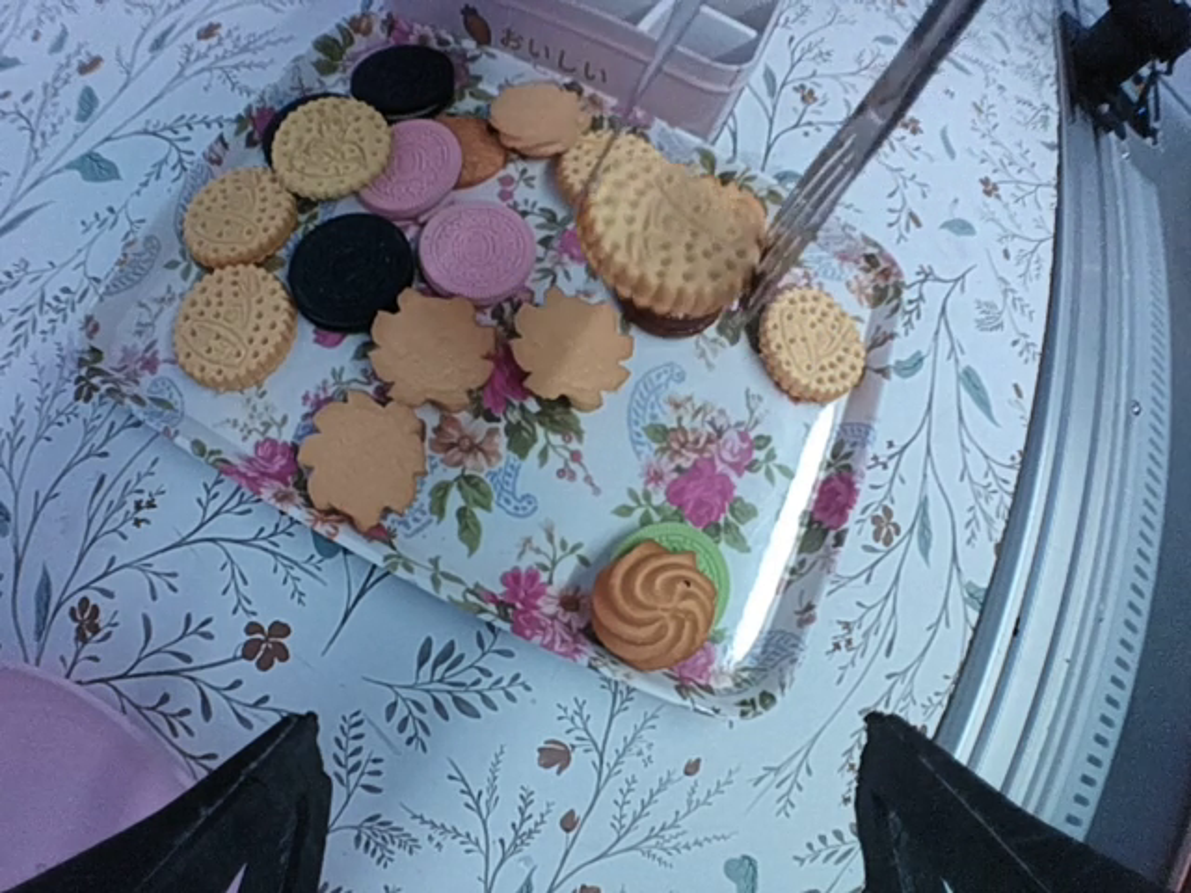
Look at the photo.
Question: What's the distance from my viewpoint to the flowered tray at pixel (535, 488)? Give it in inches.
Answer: About 8.5 in from the camera.

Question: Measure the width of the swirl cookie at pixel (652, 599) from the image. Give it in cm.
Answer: Approximately 3.8 cm.

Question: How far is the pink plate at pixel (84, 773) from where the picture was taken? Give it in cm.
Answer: Maybe 15.4 cm.

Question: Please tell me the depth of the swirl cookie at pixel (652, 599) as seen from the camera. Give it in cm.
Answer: It's 19.1 cm away.

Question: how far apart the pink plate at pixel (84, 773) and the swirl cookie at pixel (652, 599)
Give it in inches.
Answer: Around 8.4 in, point to point.

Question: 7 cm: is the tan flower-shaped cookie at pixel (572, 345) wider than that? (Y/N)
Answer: N

